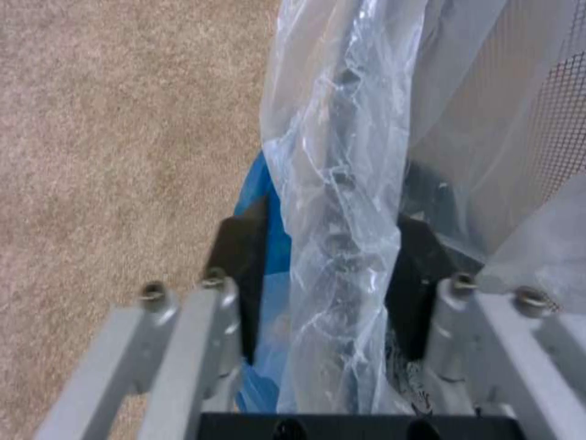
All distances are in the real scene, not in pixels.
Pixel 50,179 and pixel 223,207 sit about 7 in from each other.
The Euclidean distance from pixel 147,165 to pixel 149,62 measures 4 in.
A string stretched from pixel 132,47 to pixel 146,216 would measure 6 in.
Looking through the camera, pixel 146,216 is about 13 in away.
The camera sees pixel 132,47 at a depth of 14 in.
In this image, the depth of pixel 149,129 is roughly 13 in.
